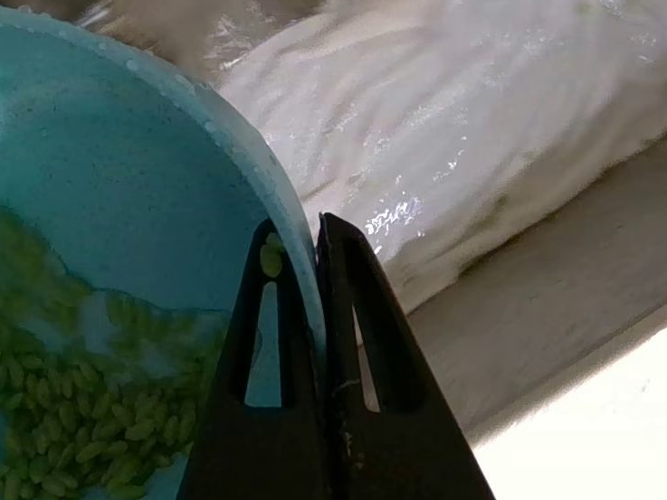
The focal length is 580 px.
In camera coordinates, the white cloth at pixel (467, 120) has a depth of 0.517 m.
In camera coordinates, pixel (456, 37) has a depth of 0.504 m.
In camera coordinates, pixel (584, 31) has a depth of 0.511 m.
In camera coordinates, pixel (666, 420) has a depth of 0.344 m.
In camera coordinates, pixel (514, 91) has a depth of 0.514 m.
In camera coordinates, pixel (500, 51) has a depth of 0.507 m.
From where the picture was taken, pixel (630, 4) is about 0.512 m away.
